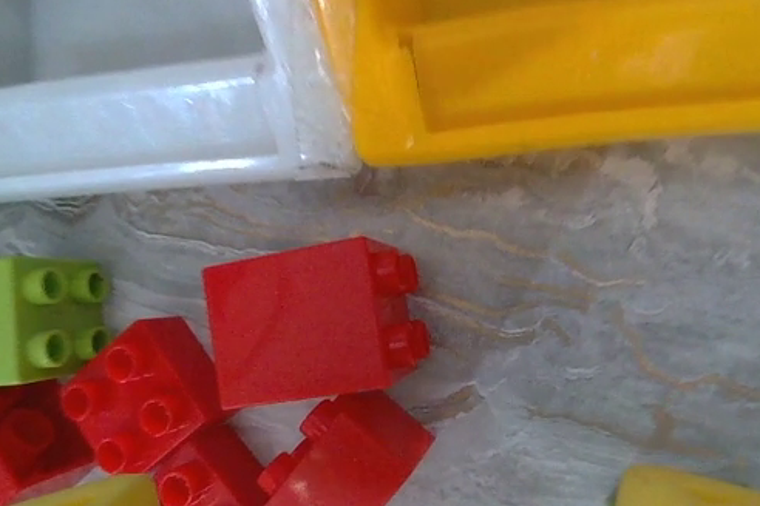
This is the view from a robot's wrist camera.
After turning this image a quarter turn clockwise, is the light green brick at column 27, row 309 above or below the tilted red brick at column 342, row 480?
above

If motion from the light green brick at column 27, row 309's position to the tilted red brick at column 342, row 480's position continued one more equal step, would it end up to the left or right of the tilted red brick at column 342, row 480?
right

